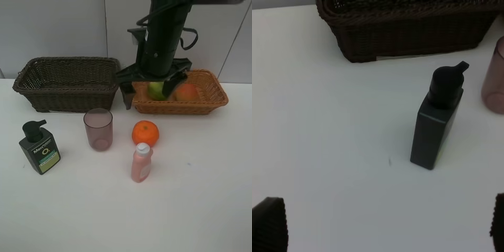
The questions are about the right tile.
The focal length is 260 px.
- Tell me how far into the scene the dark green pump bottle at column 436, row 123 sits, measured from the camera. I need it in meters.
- 0.308 meters
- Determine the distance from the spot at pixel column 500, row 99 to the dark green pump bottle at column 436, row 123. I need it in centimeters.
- 17.2 centimeters
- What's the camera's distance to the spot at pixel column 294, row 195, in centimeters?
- 36.7 centimeters
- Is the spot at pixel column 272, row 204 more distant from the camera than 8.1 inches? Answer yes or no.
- no
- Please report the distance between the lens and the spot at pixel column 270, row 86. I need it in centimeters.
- 48.8 centimeters
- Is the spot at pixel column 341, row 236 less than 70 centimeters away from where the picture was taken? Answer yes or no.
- yes
